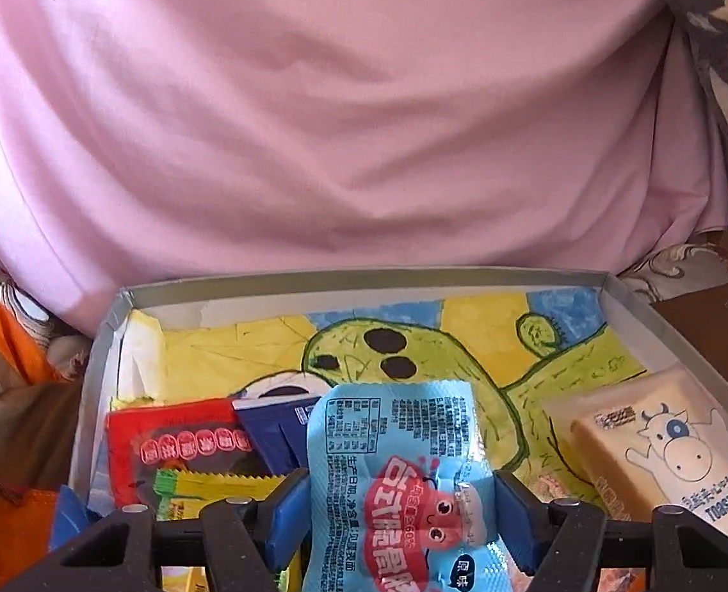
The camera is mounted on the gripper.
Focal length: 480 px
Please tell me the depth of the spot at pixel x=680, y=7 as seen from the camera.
11.4in.
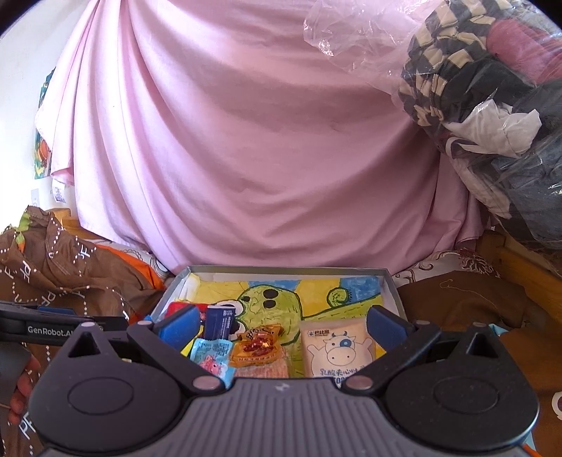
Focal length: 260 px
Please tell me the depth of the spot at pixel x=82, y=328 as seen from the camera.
2.7in.
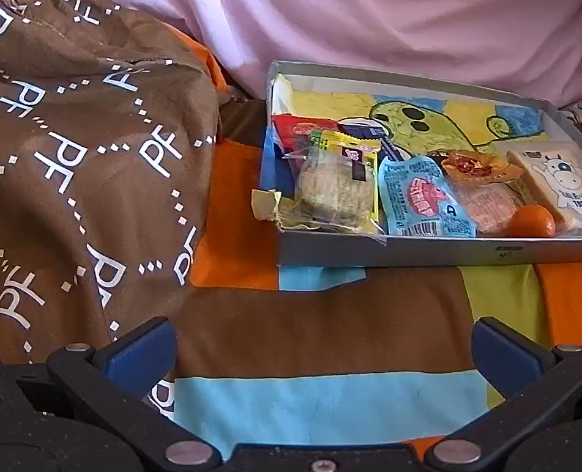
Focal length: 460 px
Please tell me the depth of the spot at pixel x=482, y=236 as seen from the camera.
12.7in.
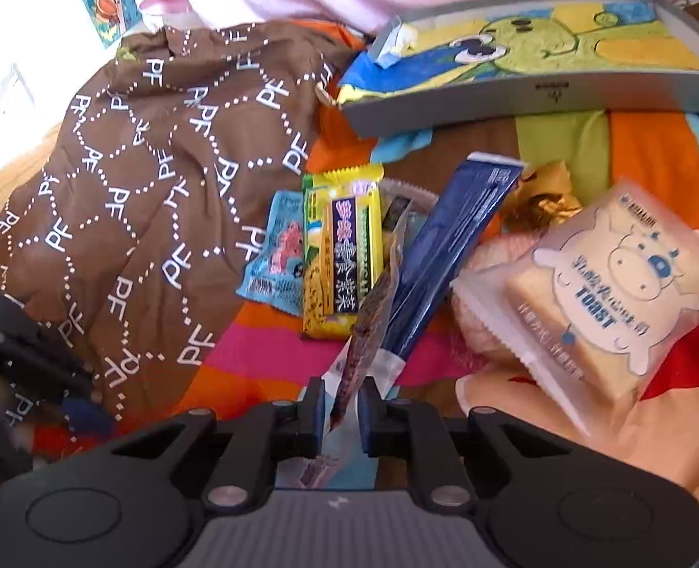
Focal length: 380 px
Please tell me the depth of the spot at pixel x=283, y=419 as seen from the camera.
3.7in.
